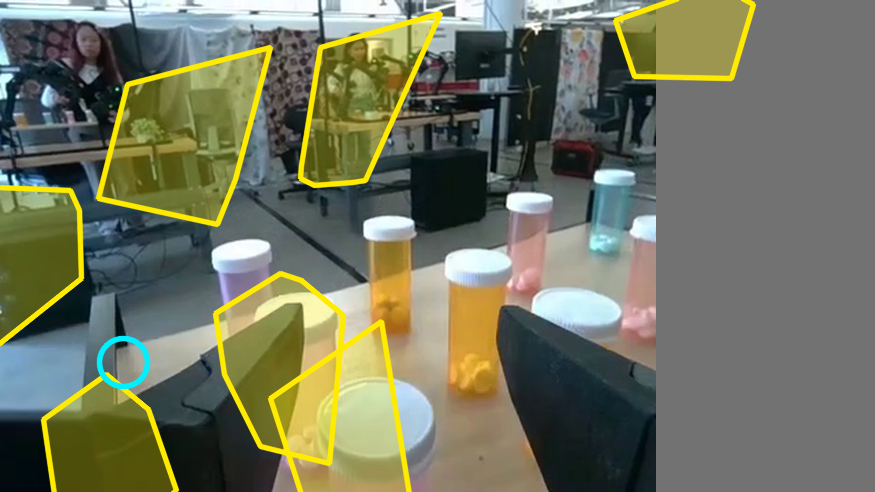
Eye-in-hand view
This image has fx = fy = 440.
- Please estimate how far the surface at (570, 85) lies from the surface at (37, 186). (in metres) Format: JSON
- {"answer_m": 5.18}
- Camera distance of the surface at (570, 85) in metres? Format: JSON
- {"answer_m": 4.83}
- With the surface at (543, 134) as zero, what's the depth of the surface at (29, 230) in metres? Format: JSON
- {"answer_m": -2.10}
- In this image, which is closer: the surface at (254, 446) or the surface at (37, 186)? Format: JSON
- {"answer": "surface at (254, 446)"}
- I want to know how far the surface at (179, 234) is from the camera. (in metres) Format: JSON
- {"answer_m": 3.06}
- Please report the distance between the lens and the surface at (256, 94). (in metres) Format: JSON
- {"answer_m": 4.45}
